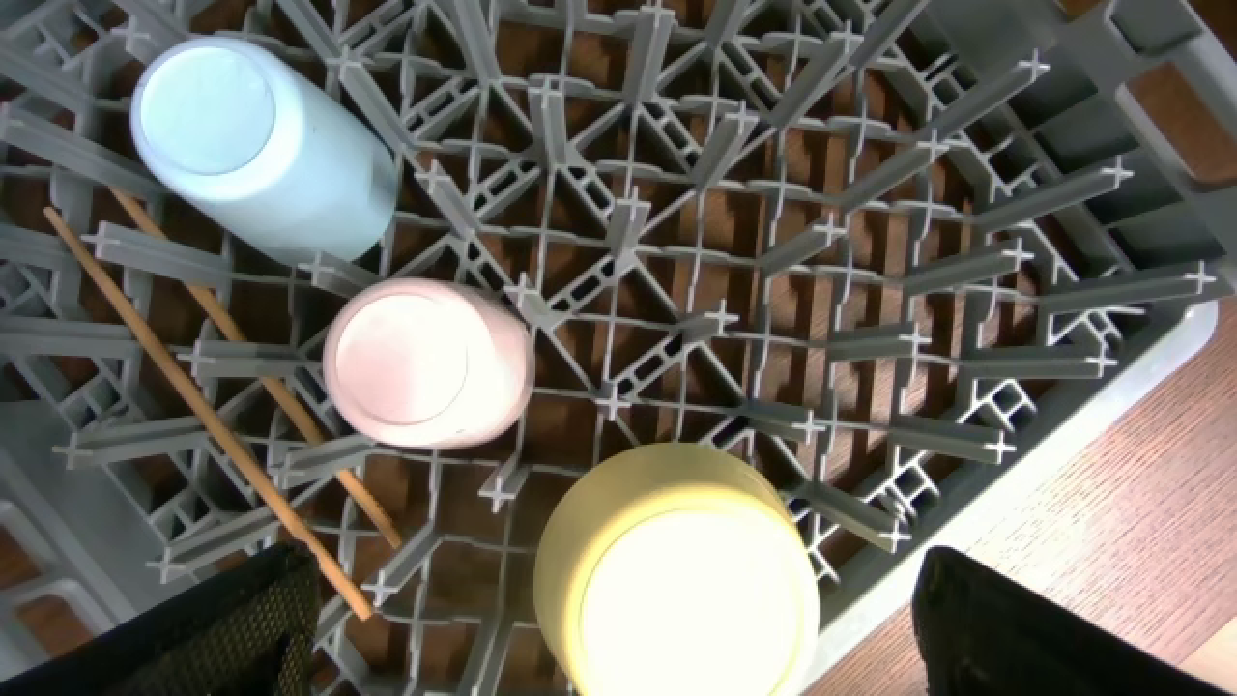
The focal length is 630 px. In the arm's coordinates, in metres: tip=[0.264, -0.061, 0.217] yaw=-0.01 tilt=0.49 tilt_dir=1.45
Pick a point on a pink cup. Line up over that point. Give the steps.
Pink cup: pixel (428, 356)
Where the gripper would land: (589, 442)
Offset right in the picture ≈ -0.055 m
Offset up in the picture ≈ 0.037 m
Picture right, in the arm's axes = (cos(yaw), sin(yaw)) = (cos(-0.01), sin(-0.01)) = (1.000, -0.010)
Picture up, in the arm's axes = (-sin(yaw), cos(yaw)) = (0.010, 1.000)
Move = offset right × picture right + offset up × picture up = -0.055 × (1.000, -0.010) + 0.037 × (0.010, 1.000) = (-0.055, 0.038) m
Goal = tip + move = (0.264, -0.061) + (-0.055, 0.038) = (0.209, -0.023) m
Distance to move = √((-0.055)² + 0.038²) = 0.067 m
Already lined up (within 0.02 m)? 0.067 ≥ 0.02, so no
